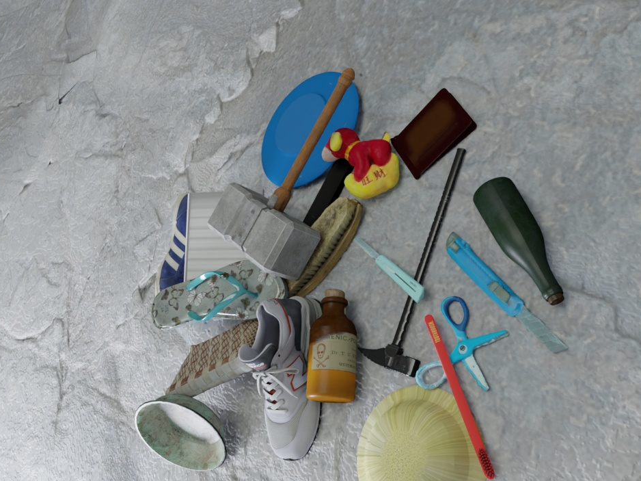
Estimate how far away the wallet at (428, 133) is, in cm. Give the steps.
Edge pixels: (402, 160), (462, 106)
True size across the line of sight ≈ 11.9 cm
Apparent size = √((462 - 402)² + (160 - 106)²) = 81 px
Focal length ≈ 630 px
Distance from the camera = focal length · true size / apparent size = 630 · 11.9 / 81 = 92.6 cm
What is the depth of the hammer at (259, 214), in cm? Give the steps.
Edge pixels: (352, 70), (248, 258)
True size across the line of sight ≈ 32.6 cm
Apparent size = √((352 - 248)² + (258 - 70)²) = 215 px
Distance from the camera = focal length · true size / apparent size = 630 · 32.6 / 215 = 95.5 cm
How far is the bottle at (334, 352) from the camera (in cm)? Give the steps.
Edge pixels: (335, 289), (330, 402)
True size across the line of sight ≈ 16.1 cm
Apparent size = √((335 - 330)² + (402 - 289)²) = 113 px
Distance from the camera = focal length · true size / apparent size = 630 · 16.1 / 113 = 89.8 cm
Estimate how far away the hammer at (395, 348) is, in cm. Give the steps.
Edge pixels: (465, 150), (364, 356)
True size across the line of sight ≈ 31.9 cm
Apparent size = √((465 - 364)² + (356 - 150)²) = 229 px
Distance from the camera = focal length · true size / apparent size = 630 · 31.9 / 229 = 87.8 cm
